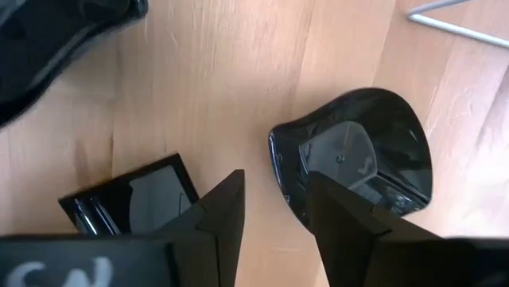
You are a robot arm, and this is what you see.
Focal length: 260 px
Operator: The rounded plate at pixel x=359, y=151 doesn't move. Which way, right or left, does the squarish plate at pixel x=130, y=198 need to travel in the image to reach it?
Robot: right
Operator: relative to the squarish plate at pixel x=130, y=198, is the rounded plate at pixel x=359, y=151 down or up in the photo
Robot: up
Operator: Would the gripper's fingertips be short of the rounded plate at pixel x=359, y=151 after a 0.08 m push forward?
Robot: nope
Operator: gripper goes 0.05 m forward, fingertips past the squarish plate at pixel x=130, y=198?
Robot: yep
